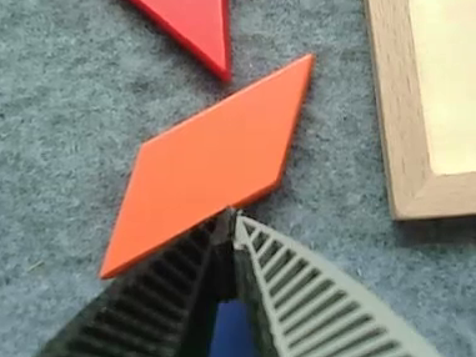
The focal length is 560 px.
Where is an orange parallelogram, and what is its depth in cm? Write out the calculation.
Location: (210, 162)
Edge pixels: (182, 122), (229, 208)
Size in the image = √((229 − 182)² + (208 − 122)²) = 98 px
True size ≈ 2.5 cm
Depth = focal length × true size / size in the image = 560 × 2.5 / 98 = 14.3 cm
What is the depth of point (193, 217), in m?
0.136
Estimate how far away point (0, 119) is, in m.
0.155
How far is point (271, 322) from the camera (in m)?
0.090
